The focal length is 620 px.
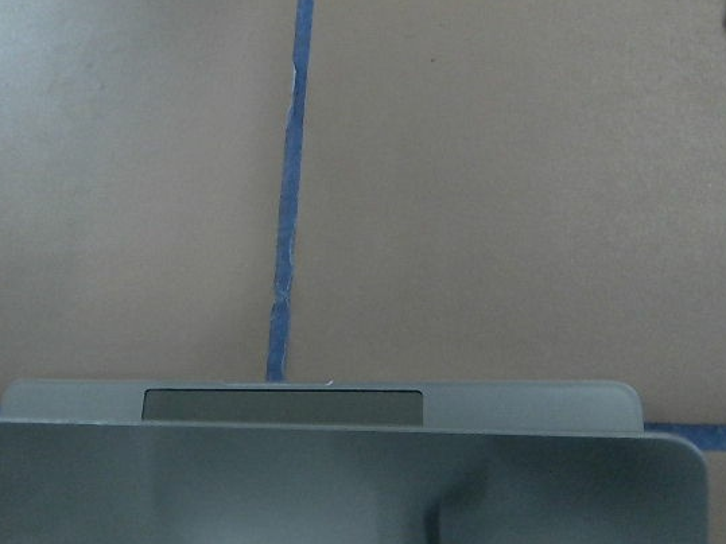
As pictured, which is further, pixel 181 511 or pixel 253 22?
pixel 253 22

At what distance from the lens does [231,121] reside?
1.154 ft

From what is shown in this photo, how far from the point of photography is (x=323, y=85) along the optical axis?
34.2cm

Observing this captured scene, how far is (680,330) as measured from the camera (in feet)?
0.826

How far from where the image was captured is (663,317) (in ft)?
0.837

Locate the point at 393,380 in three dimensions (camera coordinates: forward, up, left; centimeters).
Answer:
(27.7, -4.9, -1.4)

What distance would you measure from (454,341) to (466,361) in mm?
11

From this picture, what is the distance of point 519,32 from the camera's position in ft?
1.043

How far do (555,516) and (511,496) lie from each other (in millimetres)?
11

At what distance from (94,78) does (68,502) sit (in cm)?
30.7

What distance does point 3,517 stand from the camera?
0.169 metres

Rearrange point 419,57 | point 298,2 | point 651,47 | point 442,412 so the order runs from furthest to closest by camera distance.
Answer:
point 298,2 → point 419,57 → point 651,47 → point 442,412

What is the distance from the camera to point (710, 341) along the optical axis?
0.247 m

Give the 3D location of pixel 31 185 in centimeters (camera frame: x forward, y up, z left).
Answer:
(38.0, 5.3, 20.2)

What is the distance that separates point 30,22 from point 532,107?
1.144ft

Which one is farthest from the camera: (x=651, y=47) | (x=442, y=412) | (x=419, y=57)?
(x=419, y=57)

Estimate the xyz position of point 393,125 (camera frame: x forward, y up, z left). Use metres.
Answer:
(0.321, 0.075, -0.016)

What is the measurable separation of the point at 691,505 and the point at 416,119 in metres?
0.224

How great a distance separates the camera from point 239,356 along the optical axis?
0.303 m

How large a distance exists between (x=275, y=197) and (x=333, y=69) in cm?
7.9

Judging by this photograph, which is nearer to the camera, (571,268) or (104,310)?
(571,268)

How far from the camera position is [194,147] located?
0.353 m
